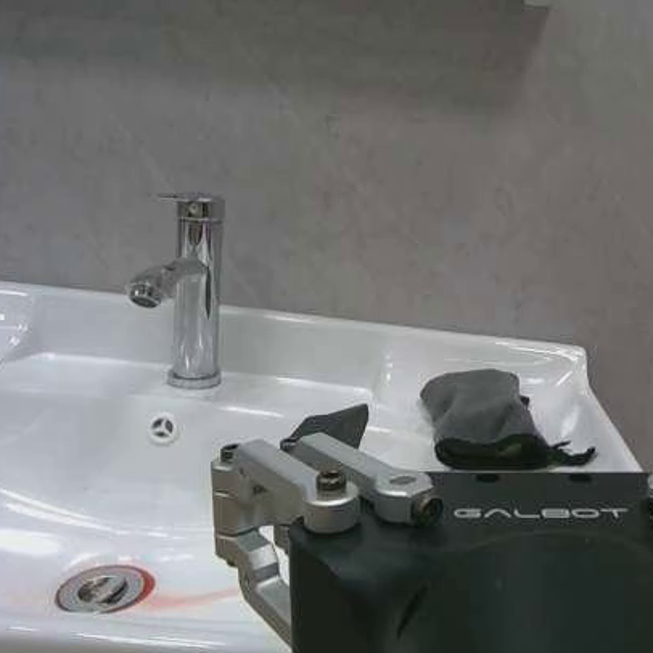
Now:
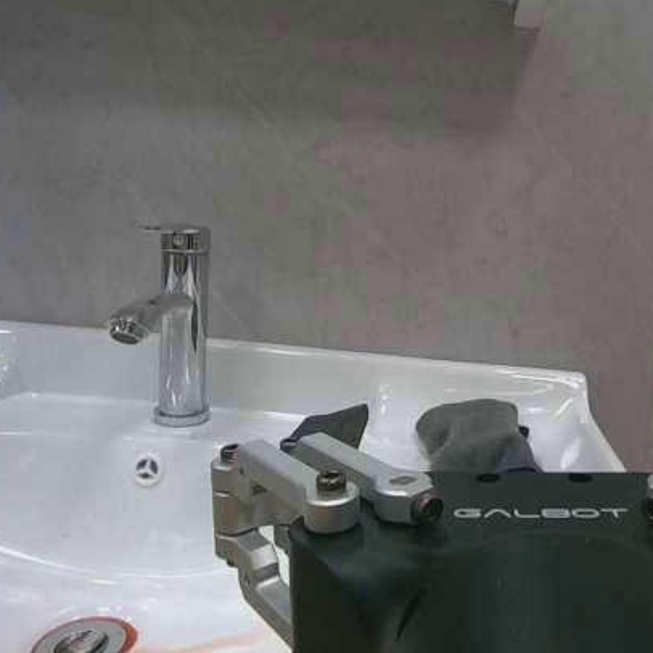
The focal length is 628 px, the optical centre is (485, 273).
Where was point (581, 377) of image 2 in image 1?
[581, 350]
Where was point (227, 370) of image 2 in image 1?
[238, 336]
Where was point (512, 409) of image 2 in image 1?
[513, 379]
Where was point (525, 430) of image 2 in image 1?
[525, 399]
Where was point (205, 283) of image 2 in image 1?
[218, 251]
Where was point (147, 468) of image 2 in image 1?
[162, 427]
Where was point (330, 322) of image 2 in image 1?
[338, 292]
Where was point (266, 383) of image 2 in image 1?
[275, 349]
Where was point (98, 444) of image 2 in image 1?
[115, 403]
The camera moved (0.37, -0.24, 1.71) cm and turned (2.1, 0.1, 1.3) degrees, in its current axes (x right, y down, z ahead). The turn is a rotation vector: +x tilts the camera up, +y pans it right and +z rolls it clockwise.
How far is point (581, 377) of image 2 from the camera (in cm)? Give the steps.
Same point in image 1: (581, 350)
Lens distortion: small
Corrected for the turn = (581, 350) rotated by (-2.1, -0.1, -1.3) degrees = (582, 371)
Parallax in y = 371 − 377 = -6 px, too small to triangulate
Depth ≈ 65.7 cm
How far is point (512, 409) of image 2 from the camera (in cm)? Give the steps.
Same point in image 1: (513, 379)
Lens distortion: small
Corrected for the turn = (513, 379) rotated by (-2.1, -0.1, -1.3) degrees = (515, 402)
Parallax in y = 402 − 409 = -7 px, too small to triangulate
Depth ≈ 58.9 cm
